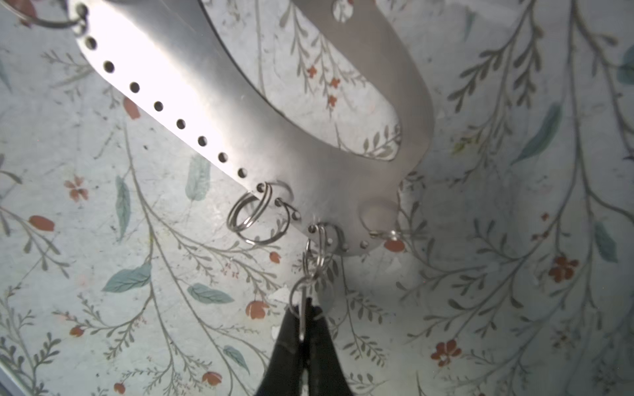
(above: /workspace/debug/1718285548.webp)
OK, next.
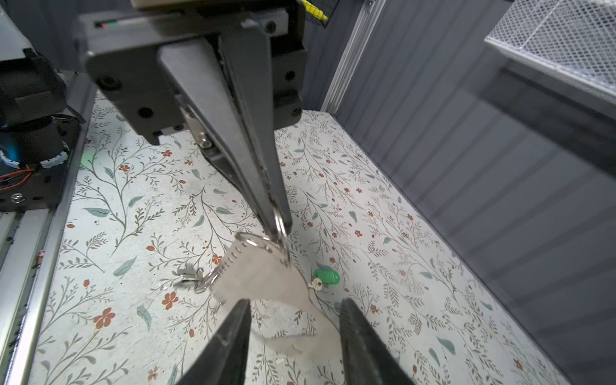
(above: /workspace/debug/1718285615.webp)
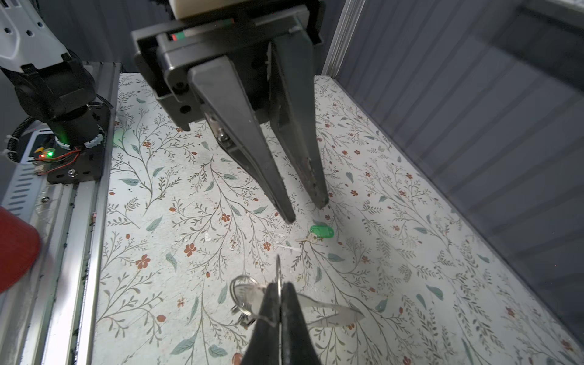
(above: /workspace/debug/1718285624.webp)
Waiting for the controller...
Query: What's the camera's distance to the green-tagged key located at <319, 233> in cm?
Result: Around 38.2 cm
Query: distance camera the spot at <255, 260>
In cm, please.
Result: Around 33.4 cm
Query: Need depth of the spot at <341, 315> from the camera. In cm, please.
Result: Around 30.9 cm
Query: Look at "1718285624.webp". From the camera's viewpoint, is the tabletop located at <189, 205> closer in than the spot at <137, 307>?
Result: No
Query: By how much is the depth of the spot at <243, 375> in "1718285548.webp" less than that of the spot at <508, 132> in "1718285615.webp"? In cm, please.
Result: 32.2 cm
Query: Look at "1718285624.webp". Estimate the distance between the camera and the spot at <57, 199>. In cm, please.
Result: Around 32.6 cm
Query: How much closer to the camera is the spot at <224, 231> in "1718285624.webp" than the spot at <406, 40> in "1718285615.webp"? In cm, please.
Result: 28.0 cm
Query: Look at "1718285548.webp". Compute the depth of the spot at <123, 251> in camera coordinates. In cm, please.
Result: Around 11.0 cm
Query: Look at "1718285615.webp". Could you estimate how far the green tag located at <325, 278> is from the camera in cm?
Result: Around 36.2 cm
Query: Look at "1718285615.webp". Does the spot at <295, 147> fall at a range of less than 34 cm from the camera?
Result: No
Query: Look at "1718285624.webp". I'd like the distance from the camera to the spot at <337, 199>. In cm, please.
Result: Around 44.8 cm
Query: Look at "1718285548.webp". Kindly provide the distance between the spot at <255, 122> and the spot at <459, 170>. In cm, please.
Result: Around 9.4 cm
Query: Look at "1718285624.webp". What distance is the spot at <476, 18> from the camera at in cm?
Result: Around 44.6 cm
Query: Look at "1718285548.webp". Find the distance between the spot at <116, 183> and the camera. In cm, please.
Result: Around 10.0 cm
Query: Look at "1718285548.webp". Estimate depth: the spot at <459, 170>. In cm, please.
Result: Around 10.2 cm
